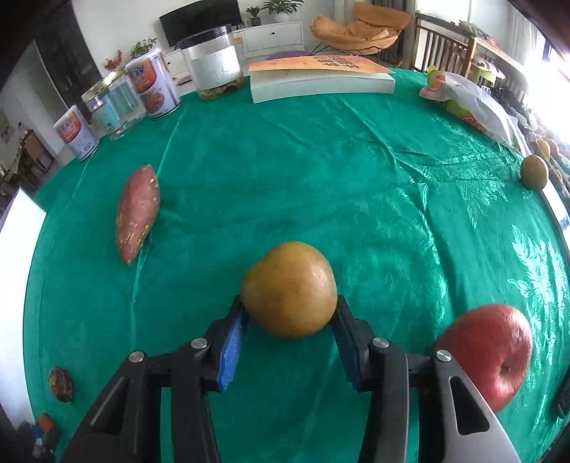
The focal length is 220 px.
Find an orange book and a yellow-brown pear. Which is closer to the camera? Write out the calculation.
Orange book: at (320, 80), depth: about 22.6 cm
Yellow-brown pear: at (288, 298), depth: about 8.7 cm
Compare the depths: 8.7 < 22.6
Answer: yellow-brown pear
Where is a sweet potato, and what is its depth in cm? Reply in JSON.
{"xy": [137, 217], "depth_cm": 14.6}
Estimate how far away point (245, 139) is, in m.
0.211
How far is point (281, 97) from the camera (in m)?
0.243
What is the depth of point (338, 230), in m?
0.152
